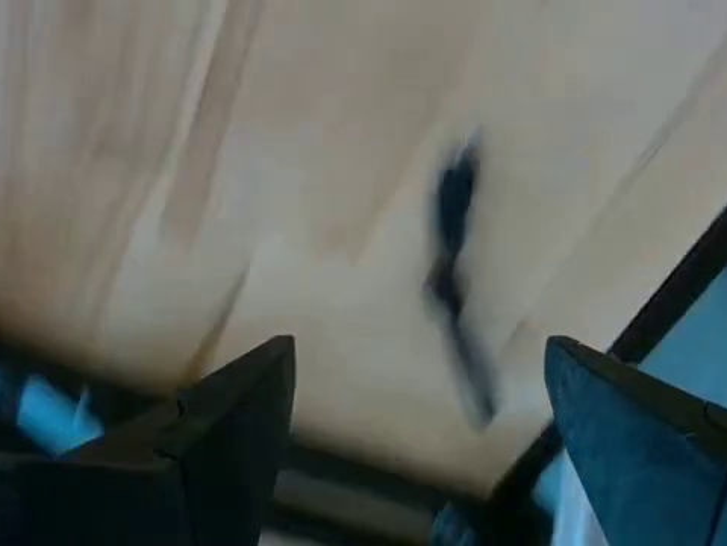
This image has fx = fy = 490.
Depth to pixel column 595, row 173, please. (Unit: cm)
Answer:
Around 23.4 cm.
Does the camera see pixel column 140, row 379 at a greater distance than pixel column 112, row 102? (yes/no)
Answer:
Yes
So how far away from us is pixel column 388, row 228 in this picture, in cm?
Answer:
I'd say 24.0 cm.
